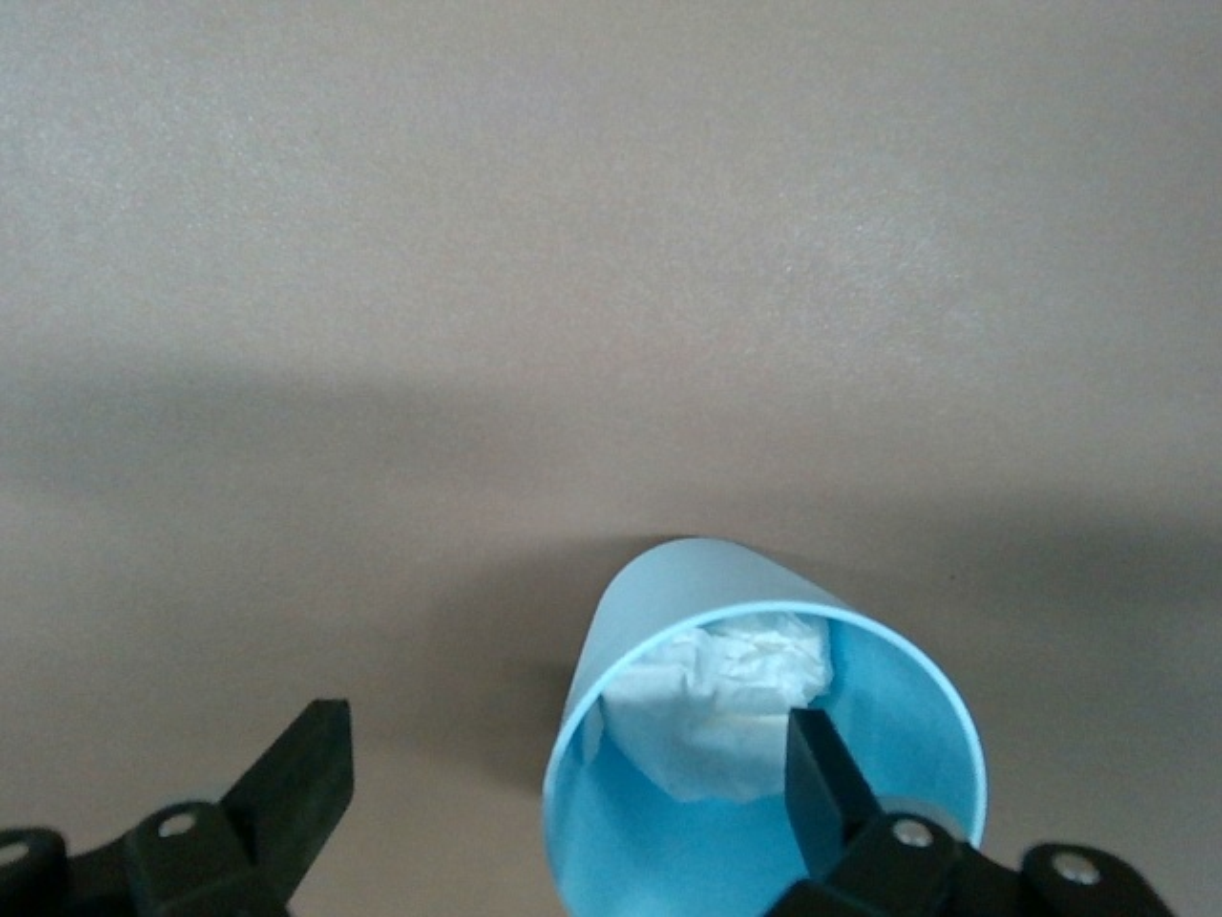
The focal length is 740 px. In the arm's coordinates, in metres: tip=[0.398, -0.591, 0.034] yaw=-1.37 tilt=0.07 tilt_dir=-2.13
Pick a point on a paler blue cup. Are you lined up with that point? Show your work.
Paler blue cup: pixel (634, 851)
Spot straight below the gripper: (570, 746)
Gap right in the image ≈ 0.013 m
Gap up in the image ≈ -0.022 m
Image right, in the arm's axes = (cos(yaw), sin(yaw)) = (cos(-1.37), sin(-1.37)) = (0.199, -0.980)
Image up, in the arm's axes = (-sin(yaw), cos(yaw)) = (0.980, 0.199)
Move = gap right * image right + gap up * image up = 0.013 * (0.199, -0.980) + (-0.022) * (0.980, 0.199) = (-0.019, -0.017) m
Goal = tip + move = (0.398, -0.591) + (-0.019, -0.017) = (0.379, -0.608) m
Length of the move = sqrt((-0.019)^2 + (-0.017)^2) = 0.025 m
Lined up (within 0.02 m)? 0.025 >= 0.02, so no
